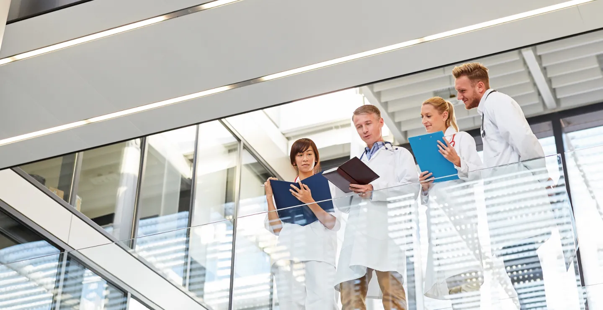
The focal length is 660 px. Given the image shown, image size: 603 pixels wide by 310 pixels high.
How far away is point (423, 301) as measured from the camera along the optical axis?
12.3 ft

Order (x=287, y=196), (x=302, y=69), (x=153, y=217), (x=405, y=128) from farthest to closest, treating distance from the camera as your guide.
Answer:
1. (x=405, y=128)
2. (x=153, y=217)
3. (x=302, y=69)
4. (x=287, y=196)

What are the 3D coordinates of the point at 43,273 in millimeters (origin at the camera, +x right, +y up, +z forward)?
(-1854, -849, 4707)

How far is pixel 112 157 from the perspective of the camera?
26.5 ft

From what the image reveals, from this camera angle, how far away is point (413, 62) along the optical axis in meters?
4.98

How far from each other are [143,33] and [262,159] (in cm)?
671

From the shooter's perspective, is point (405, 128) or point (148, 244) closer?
point (148, 244)

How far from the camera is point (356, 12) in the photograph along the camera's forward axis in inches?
176

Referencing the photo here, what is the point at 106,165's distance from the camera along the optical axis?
8.00 metres

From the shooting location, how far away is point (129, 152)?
8.34 m

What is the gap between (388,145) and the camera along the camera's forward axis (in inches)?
162

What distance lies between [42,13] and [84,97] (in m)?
0.84

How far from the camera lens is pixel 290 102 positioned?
18.2ft

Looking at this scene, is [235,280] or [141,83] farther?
[141,83]

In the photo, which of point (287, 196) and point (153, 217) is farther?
point (153, 217)

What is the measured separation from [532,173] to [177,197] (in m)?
6.10

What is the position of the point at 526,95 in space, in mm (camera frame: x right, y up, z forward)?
(3254, 863, 9477)

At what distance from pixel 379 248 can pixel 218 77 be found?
2.03 m

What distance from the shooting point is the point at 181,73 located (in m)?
5.07

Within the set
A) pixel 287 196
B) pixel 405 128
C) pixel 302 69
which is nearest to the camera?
pixel 287 196

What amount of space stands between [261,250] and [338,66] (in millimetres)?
1604

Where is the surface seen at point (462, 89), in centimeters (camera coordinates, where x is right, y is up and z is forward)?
(99, 41, 405)

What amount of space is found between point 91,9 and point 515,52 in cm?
565
